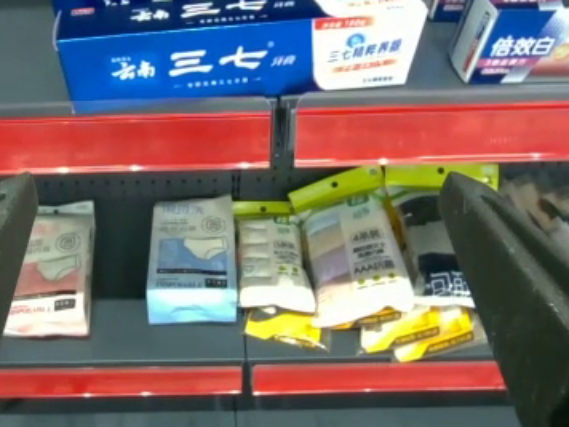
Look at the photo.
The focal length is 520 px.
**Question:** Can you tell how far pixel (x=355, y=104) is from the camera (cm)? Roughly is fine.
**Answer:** 34 centimeters

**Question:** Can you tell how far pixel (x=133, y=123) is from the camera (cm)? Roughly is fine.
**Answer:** 32 centimeters

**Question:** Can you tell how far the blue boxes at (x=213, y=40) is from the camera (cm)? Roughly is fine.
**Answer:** 29 centimeters

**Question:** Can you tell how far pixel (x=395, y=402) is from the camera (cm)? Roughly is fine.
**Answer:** 97 centimeters

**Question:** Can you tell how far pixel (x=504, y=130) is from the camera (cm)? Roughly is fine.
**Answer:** 37 centimeters

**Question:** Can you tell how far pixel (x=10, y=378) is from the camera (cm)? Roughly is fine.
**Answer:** 62 centimeters

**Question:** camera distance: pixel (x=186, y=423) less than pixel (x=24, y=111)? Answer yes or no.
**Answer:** No

